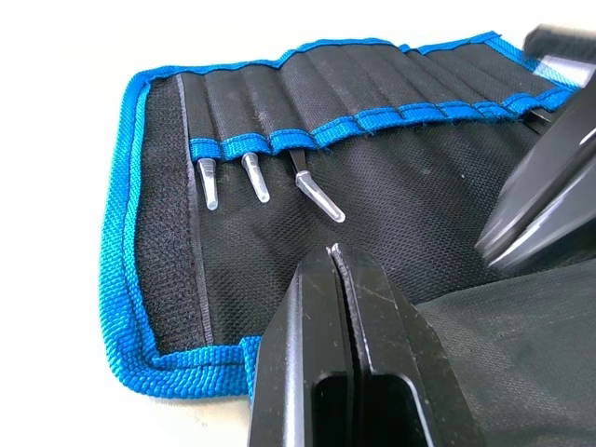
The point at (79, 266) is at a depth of 97 millimetres.
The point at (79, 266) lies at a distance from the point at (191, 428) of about 53 millimetres.
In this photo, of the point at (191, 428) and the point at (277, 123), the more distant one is the point at (277, 123).
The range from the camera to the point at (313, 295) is 70 millimetres.
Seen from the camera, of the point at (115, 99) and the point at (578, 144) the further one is the point at (115, 99).
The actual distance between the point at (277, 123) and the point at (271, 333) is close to 97 millimetres.
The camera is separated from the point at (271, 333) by 67 millimetres.
